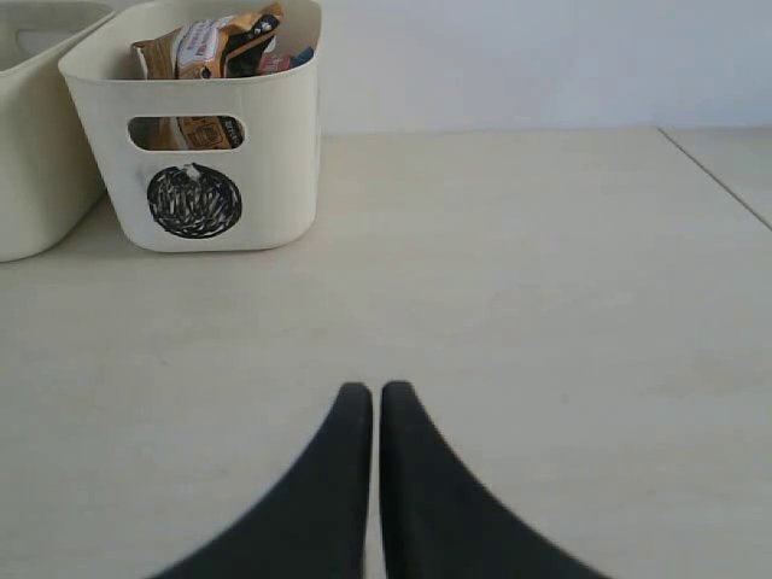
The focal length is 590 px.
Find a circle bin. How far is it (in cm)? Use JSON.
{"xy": [256, 187], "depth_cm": 43.9}
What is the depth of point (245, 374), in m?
0.37
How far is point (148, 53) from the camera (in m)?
0.51
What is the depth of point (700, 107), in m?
0.68
